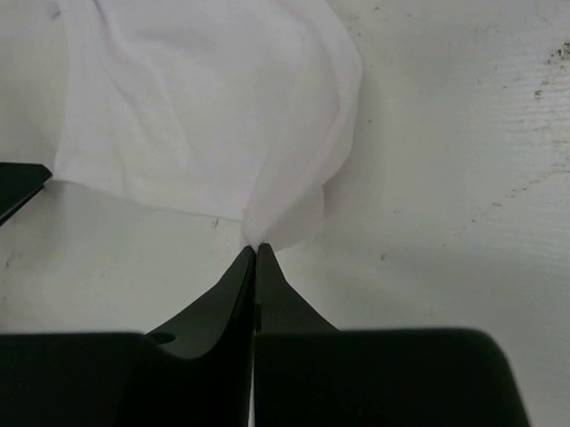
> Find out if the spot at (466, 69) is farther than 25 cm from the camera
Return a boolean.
false
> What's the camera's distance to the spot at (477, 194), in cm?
roughly 19.4 cm
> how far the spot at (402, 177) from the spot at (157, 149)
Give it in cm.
roughly 17.3 cm
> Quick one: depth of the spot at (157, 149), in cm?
roughly 29.9 cm
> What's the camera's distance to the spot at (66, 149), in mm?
roughly 357 mm
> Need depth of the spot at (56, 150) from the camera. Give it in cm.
roughly 36.6 cm
